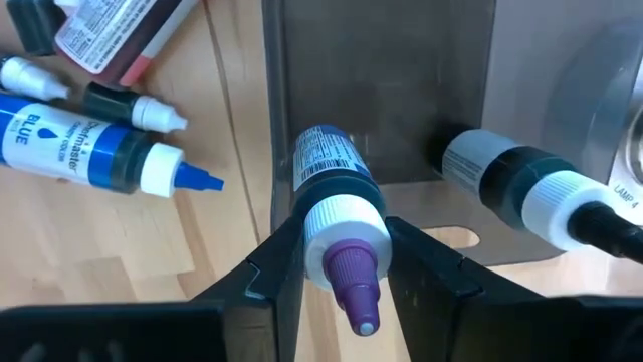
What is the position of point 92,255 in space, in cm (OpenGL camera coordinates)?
(-14.5, -4.8, -20.7)

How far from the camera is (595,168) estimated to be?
22.0 centimetres

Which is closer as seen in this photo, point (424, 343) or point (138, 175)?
point (424, 343)

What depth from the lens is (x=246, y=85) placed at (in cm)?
18.3

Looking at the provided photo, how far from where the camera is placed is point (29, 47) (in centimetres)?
15.7

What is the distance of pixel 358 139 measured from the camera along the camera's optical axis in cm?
20.0

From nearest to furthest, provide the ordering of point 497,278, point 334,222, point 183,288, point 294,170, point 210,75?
point 497,278
point 334,222
point 294,170
point 210,75
point 183,288

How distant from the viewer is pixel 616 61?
0.200m

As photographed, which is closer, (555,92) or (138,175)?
(138,175)

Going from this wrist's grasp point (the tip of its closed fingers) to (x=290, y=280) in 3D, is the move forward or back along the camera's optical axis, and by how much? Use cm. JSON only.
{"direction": "back", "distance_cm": 3.4}

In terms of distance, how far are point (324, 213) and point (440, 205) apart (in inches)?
5.94

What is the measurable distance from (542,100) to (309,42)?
0.148 m

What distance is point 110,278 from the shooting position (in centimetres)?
21.4

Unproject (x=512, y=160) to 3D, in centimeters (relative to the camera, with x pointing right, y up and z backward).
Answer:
(8.1, 0.8, -13.7)

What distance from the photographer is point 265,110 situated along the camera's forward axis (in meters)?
0.189

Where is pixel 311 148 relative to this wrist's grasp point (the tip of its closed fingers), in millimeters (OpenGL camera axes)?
(-14, 32, -31)

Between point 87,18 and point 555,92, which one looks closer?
point 87,18

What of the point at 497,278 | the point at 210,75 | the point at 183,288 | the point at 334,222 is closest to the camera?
the point at 497,278

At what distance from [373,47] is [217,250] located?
0.158 m

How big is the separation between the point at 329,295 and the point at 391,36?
0.574 ft

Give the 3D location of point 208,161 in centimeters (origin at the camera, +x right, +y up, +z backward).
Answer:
(-6.6, 1.1, -19.5)

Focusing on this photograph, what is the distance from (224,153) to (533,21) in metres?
0.193

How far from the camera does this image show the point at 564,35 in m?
0.190

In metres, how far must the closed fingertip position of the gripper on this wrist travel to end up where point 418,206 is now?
0.124

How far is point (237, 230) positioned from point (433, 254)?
0.158m

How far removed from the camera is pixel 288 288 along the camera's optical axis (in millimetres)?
73

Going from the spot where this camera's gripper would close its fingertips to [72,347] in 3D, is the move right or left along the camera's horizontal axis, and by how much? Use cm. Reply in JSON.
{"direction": "left", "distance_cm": 3.8}
